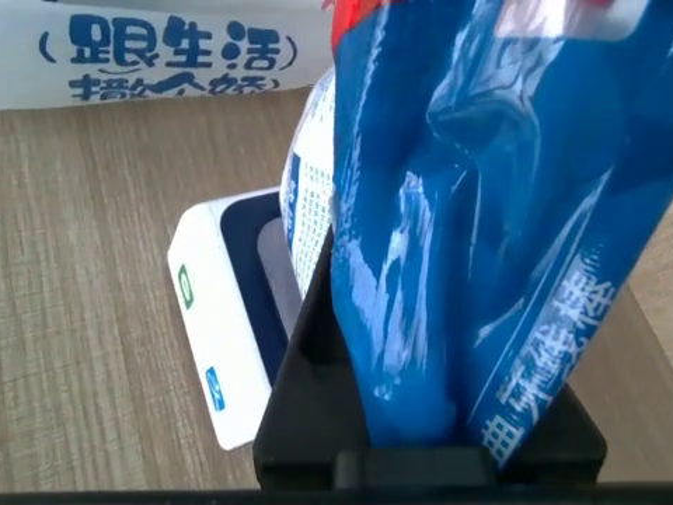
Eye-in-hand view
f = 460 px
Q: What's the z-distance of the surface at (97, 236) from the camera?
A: Approx. 0.209 meters.
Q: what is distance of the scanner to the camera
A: Approx. 0.163 meters.
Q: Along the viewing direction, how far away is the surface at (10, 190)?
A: Approx. 0.204 meters.
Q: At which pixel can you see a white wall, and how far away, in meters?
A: No white wall in this image.
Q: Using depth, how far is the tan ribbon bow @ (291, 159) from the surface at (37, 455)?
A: Tan ribbon bow not found.
